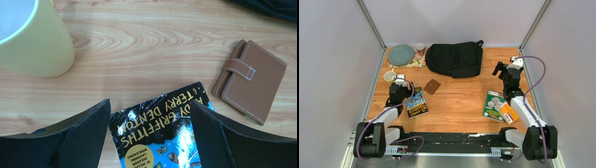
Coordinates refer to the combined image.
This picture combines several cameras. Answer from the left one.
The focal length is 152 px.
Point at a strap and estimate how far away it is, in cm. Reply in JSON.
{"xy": [240, 68], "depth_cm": 20.6}
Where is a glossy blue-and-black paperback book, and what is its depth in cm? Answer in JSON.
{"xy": [157, 134], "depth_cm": 17.5}
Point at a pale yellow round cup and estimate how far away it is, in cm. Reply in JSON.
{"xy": [35, 46], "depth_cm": 12.8}
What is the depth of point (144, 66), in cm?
21.7
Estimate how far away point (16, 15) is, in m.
0.16
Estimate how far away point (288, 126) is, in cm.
21.4
